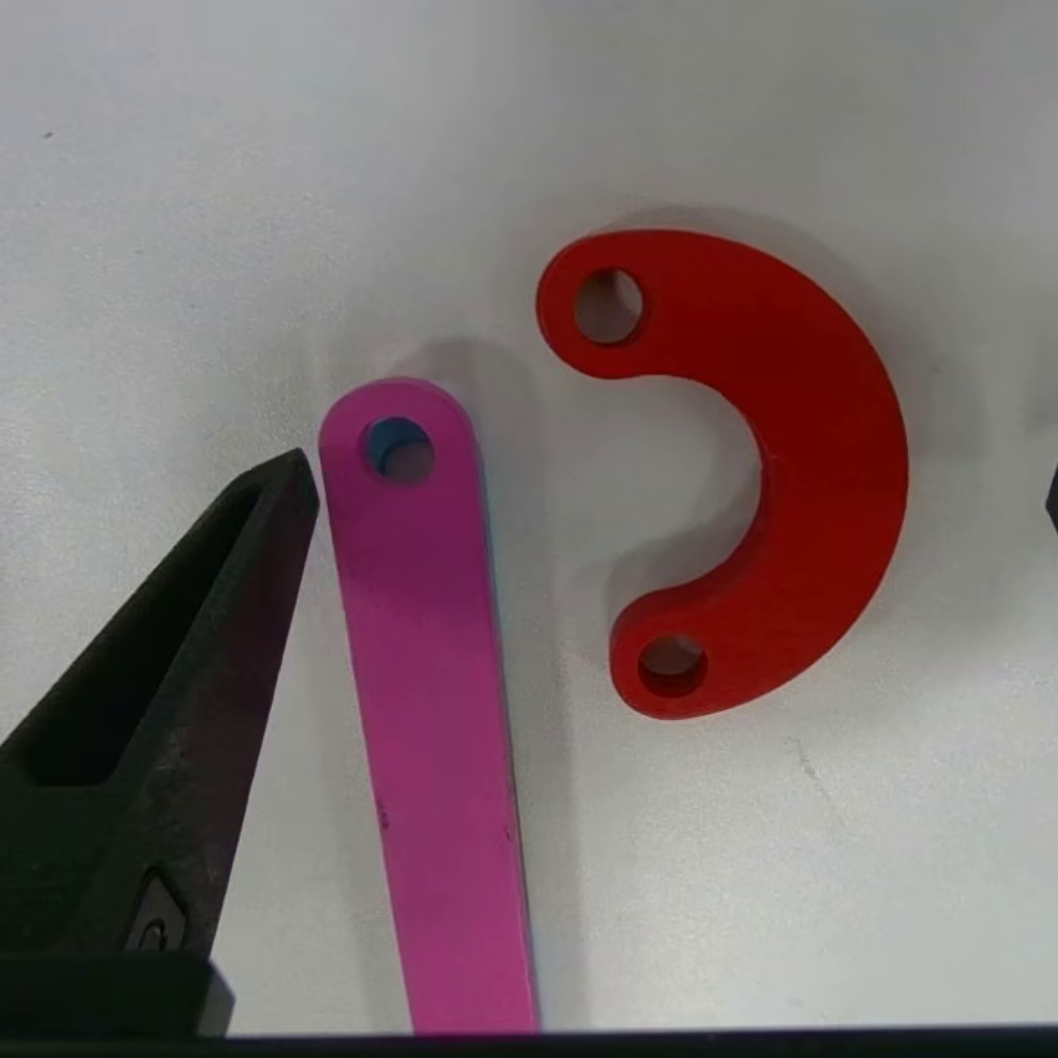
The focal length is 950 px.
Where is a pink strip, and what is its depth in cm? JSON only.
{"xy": [429, 691], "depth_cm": 13.1}
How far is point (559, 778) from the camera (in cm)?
14.7
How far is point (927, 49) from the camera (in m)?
0.12
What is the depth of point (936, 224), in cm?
12.2
